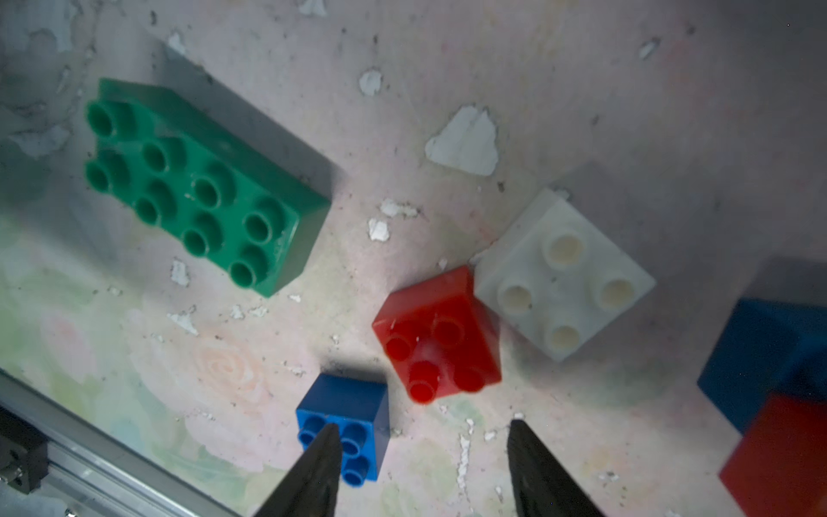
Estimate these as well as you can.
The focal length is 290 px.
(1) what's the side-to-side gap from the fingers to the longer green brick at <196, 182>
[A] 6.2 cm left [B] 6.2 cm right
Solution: A
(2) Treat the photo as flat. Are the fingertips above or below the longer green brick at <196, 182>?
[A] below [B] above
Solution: A
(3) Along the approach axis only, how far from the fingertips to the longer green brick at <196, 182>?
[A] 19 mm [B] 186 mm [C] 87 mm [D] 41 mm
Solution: A
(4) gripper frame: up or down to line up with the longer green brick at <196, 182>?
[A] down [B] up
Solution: B
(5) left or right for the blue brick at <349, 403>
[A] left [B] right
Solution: A
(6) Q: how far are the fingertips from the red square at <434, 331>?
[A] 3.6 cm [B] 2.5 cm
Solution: A
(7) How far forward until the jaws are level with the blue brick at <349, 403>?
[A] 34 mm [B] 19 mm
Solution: B
